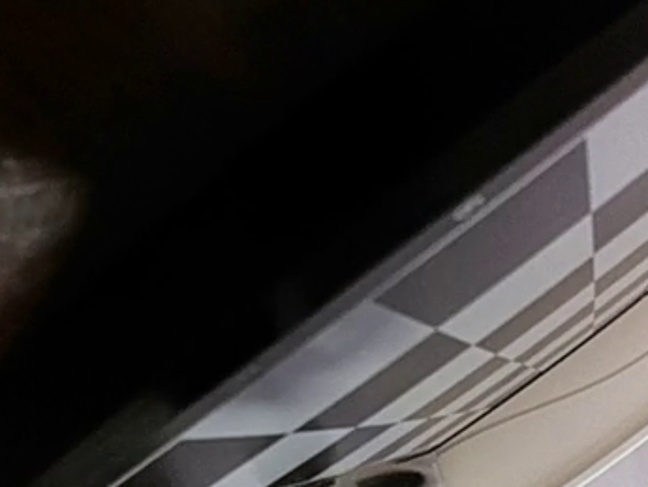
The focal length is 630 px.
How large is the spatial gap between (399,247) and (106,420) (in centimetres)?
3.9

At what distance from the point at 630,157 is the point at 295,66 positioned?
0.177ft

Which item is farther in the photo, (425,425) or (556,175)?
(425,425)

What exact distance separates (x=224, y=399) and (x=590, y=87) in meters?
0.056

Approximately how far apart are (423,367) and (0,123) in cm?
9.7

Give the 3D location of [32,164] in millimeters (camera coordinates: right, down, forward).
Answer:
(-26, -7, 53)

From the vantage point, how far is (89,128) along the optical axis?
54 millimetres

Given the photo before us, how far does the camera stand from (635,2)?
2.14 inches

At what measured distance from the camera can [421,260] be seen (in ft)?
0.239

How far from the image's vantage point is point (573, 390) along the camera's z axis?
34.6 cm

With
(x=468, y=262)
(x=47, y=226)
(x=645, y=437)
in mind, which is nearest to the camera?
(x=47, y=226)

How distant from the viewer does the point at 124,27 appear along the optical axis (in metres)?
0.047

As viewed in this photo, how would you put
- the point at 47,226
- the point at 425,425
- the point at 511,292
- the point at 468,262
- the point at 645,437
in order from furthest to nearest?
the point at 645,437 > the point at 425,425 > the point at 511,292 > the point at 468,262 > the point at 47,226

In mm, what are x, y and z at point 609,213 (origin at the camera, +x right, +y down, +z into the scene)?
(51, -5, 105)

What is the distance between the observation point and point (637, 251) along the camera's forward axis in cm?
15.9

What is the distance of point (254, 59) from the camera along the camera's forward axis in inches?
2.27

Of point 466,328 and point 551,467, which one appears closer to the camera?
point 466,328

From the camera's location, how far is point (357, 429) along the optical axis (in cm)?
14.3

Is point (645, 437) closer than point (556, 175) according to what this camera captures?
No

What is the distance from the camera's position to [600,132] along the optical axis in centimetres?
7.0

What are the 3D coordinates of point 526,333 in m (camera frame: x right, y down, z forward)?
(0.053, 0.024, 0.160)

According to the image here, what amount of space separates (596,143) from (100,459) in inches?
2.91

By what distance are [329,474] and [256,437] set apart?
0.318ft
